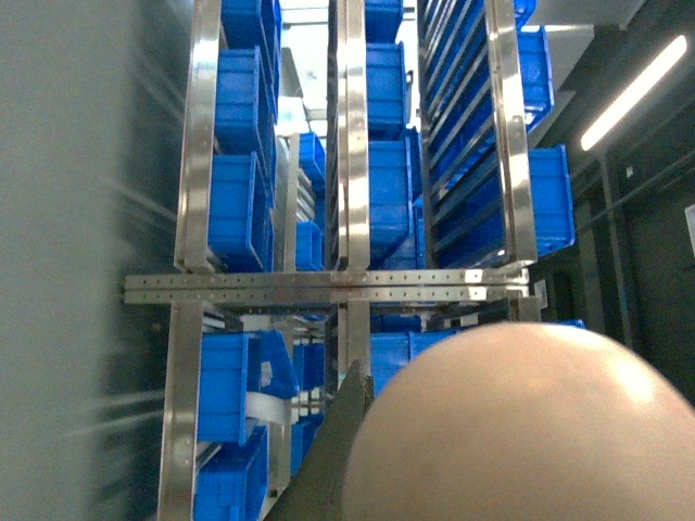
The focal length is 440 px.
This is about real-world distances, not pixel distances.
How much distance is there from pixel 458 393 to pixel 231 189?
156.7cm

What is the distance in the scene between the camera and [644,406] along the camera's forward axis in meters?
0.066

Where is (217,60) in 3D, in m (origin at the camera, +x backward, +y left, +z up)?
(-1.588, 0.512, 0.788)

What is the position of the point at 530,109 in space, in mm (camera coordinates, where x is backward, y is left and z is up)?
(-1626, -640, 622)

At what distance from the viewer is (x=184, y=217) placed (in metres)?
1.435

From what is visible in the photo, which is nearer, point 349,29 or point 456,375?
point 456,375

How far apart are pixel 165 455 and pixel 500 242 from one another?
51.62 inches

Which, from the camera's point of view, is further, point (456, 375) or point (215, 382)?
point (215, 382)

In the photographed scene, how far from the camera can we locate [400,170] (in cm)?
152.5

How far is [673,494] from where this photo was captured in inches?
2.31

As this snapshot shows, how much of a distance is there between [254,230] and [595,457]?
1.972m

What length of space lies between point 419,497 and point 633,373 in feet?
0.130

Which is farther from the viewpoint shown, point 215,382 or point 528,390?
point 215,382

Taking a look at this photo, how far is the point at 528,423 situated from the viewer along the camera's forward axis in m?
0.066

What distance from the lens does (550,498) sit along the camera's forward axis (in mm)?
60

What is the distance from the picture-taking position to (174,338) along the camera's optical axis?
1.391 meters

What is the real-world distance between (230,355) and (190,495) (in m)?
0.439

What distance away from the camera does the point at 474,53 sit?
1855 millimetres

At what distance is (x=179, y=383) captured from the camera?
1.405 m

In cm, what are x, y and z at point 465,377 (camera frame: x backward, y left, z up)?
(-7.5, -1.8, -1.7)

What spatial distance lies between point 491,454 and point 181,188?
1.546 m
